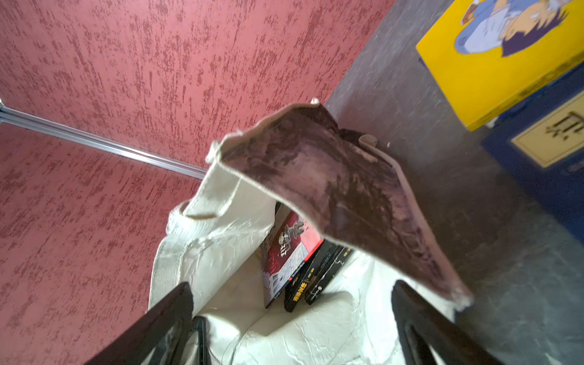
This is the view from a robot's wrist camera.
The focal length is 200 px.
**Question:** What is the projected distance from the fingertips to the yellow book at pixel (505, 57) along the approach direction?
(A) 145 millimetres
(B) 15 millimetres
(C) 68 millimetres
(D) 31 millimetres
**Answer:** A

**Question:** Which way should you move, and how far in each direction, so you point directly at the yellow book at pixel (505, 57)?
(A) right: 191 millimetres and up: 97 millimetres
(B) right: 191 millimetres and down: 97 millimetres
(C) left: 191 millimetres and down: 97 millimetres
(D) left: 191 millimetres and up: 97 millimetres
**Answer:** A

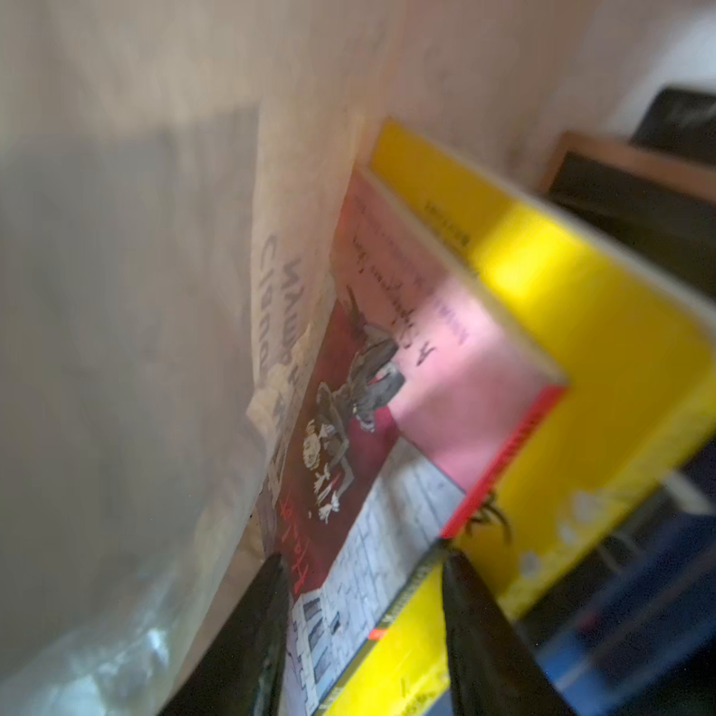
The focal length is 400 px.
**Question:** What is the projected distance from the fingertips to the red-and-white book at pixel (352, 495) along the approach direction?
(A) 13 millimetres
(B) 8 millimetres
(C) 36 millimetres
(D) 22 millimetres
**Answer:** C

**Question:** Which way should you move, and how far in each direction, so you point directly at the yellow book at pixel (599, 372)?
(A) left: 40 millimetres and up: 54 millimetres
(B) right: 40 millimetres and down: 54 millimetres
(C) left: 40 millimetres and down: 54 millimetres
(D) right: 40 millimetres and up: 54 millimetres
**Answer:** D

